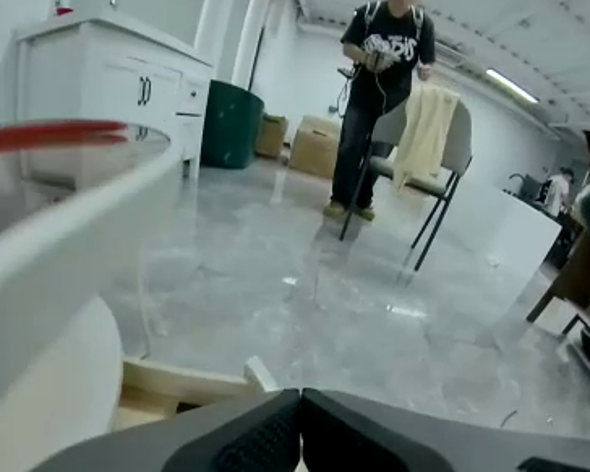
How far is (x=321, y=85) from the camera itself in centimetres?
425.2

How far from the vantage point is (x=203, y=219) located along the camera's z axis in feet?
3.61

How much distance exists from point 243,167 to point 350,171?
1.09 metres

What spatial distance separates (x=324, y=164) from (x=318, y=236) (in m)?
1.81

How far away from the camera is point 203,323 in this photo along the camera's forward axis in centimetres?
56.6

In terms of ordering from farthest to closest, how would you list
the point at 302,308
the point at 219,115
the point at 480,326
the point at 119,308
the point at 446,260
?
the point at 219,115 > the point at 446,260 > the point at 480,326 > the point at 302,308 > the point at 119,308

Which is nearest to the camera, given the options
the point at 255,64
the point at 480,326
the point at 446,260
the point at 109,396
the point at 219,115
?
the point at 109,396

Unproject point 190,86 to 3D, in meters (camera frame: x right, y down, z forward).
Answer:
(-0.595, -0.870, 1.256)

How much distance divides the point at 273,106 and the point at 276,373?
4.69 metres

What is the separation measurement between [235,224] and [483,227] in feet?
6.78

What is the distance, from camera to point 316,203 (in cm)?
180.4

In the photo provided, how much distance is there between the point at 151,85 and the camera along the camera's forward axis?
37.41 inches

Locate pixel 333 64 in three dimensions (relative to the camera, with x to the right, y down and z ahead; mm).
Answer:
(684, -3192, 4066)

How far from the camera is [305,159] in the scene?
2.86 metres

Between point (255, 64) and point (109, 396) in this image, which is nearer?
point (109, 396)

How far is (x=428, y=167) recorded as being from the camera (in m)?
0.94

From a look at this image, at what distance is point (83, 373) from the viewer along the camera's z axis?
0.668 ft

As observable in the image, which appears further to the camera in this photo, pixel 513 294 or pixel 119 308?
pixel 513 294

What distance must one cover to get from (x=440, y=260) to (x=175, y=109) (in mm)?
1822

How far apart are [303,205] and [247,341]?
1.26 meters

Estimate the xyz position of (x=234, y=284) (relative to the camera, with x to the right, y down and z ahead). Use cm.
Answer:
(-19.1, 15.1, 73.9)

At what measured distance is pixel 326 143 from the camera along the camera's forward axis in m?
2.77

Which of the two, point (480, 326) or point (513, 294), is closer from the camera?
point (480, 326)
